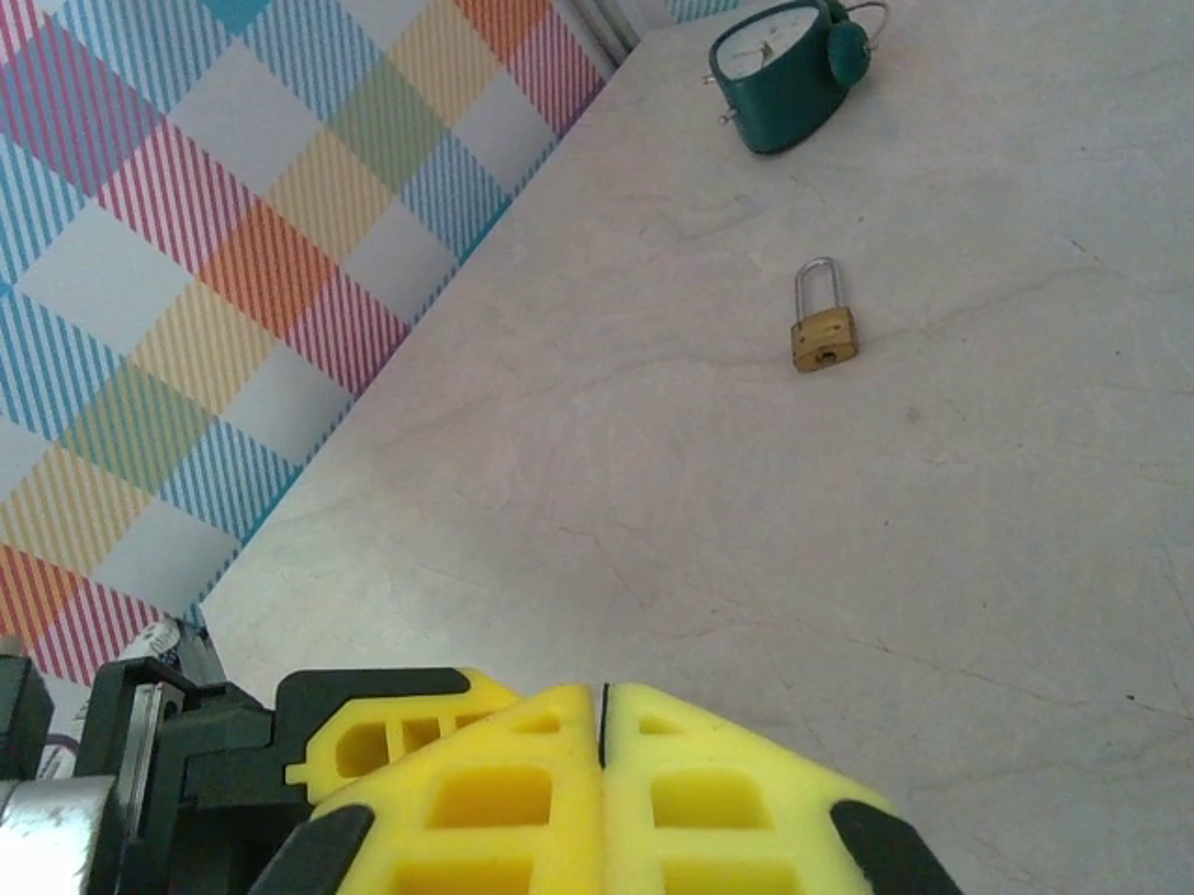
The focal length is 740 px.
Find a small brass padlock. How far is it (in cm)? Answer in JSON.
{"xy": [823, 336], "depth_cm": 35.3}
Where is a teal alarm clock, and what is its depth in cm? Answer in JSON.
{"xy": [786, 66], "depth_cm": 44.0}
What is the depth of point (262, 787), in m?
0.137
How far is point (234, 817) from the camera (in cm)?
14.0
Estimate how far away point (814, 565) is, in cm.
30.3
